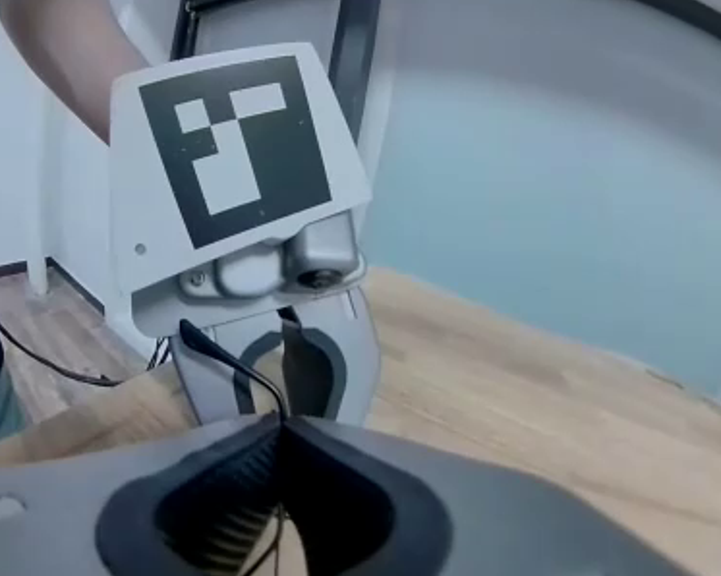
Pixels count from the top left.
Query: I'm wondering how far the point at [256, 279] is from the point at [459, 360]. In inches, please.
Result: Roughly 12.6 in in a straight line.
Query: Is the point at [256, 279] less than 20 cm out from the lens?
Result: yes
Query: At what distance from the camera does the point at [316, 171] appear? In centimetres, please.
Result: It's about 9.9 cm away.
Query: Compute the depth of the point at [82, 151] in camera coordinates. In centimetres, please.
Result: The depth is 111.1 cm.
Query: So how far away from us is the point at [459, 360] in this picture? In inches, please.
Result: That's 14.5 in.
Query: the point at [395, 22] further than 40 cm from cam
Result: yes
